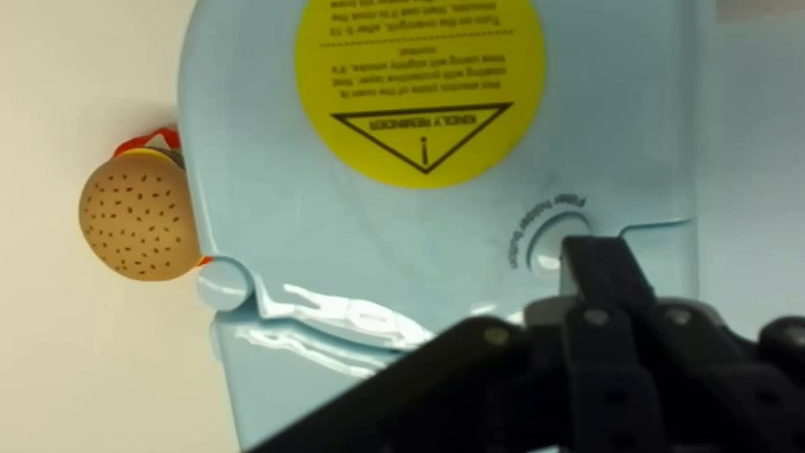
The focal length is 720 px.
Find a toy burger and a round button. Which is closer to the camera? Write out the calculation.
Toy burger: at (137, 224), depth ≈ 36.6 cm
Round button: at (544, 263), depth ≈ 19.3 cm
Depths: 19.3 < 36.6
Closer to the camera: round button
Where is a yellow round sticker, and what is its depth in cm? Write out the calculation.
Position in the image: (417, 56)
Opposite edges: (294, 60), (544, 60)
Size in pixels = 544 - 294 = 250 px
Physical size ≈ 6.4 cm
Distance = focal length * physical size / size in pixels = 720 * 6.4 / 250 = 18.4 cm
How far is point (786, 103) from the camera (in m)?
0.188
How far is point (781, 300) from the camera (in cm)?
20.1
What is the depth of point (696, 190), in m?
0.192
